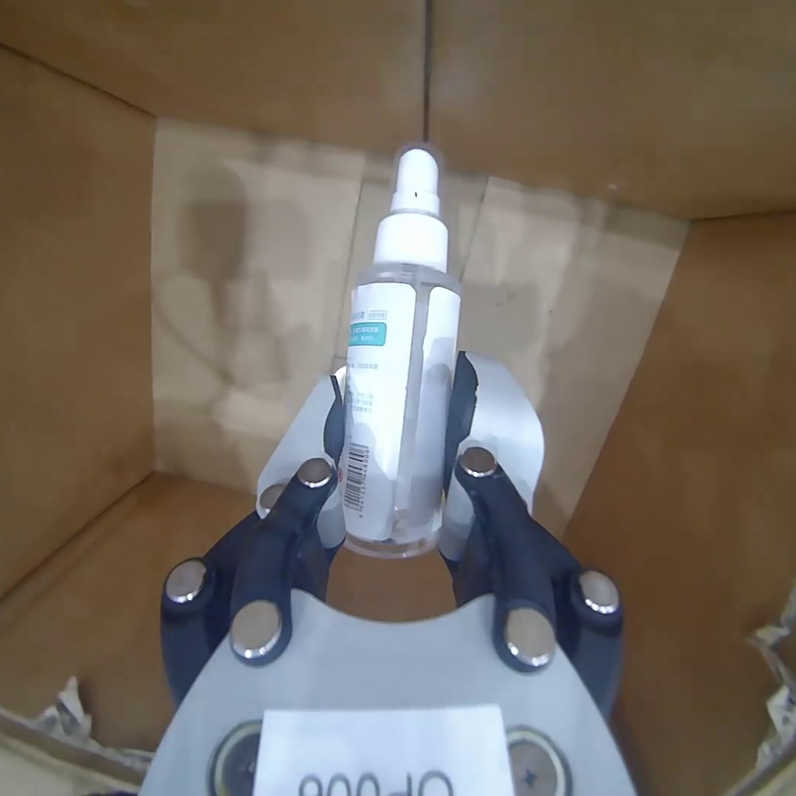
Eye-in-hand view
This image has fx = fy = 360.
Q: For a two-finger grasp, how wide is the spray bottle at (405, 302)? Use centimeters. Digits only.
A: 3.6
